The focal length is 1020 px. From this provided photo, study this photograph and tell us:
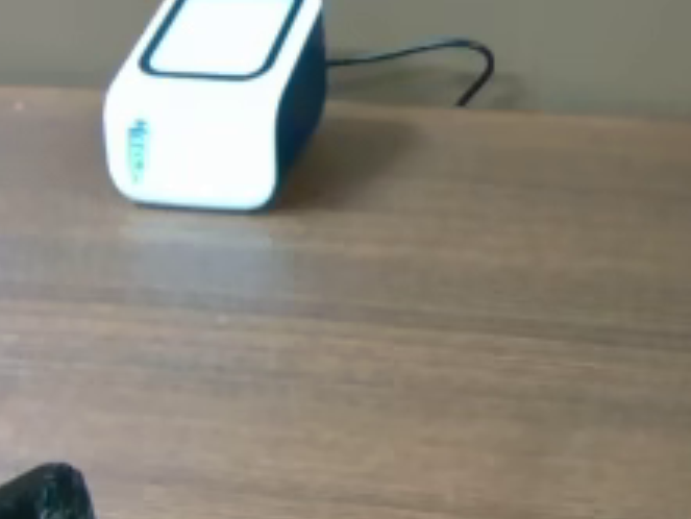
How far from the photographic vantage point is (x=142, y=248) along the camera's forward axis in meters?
0.52

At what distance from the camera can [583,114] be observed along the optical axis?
61.7 centimetres

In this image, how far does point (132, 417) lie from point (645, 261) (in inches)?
9.03

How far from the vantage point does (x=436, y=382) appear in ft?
1.34

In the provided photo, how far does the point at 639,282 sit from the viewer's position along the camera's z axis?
0.45 m

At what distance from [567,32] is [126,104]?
0.25 meters

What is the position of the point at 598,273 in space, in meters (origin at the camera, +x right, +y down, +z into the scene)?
(0.117, 0.007, 0.463)

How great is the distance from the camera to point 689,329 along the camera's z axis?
41.9 cm

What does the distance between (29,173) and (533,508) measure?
0.37 meters

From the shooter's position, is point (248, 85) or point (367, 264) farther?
point (248, 85)

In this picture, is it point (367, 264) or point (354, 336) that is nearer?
point (354, 336)

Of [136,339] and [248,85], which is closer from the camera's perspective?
[136,339]

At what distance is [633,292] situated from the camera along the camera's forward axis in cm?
44.8

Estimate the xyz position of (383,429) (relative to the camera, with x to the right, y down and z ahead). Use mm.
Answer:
(16, 62, 390)

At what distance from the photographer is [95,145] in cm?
62.8

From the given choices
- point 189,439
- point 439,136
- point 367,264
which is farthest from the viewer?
point 439,136

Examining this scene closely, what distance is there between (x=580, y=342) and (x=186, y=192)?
22.4 cm

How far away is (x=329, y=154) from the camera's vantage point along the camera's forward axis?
0.59 meters

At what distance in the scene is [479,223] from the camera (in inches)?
20.09

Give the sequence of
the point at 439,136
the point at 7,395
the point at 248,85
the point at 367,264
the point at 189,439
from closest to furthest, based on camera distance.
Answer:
1. the point at 189,439
2. the point at 7,395
3. the point at 367,264
4. the point at 248,85
5. the point at 439,136

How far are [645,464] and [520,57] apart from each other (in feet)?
1.06

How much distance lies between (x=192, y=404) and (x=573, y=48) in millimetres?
321

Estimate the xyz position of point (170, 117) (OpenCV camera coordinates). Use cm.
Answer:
(-8.3, -7.1, 52.7)
